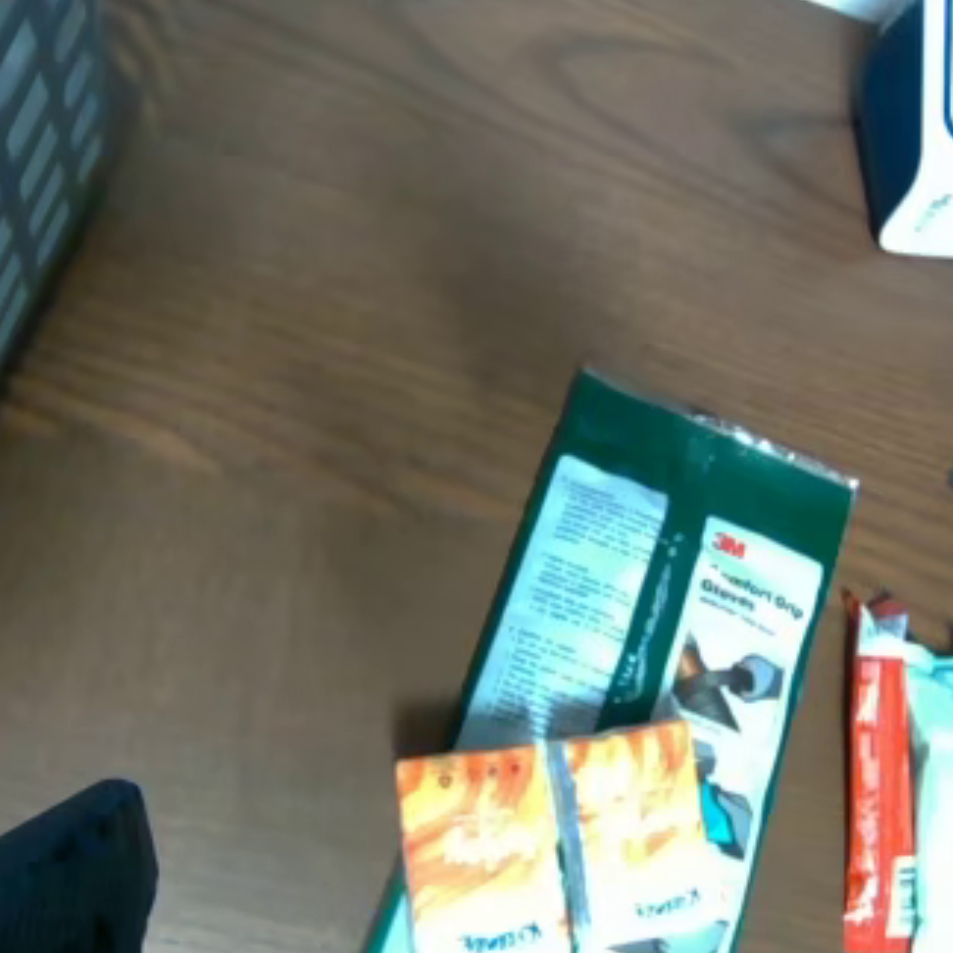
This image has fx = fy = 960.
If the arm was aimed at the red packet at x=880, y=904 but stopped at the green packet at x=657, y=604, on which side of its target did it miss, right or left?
Left.
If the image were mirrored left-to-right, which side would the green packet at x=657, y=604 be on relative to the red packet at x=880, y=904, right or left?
Right.
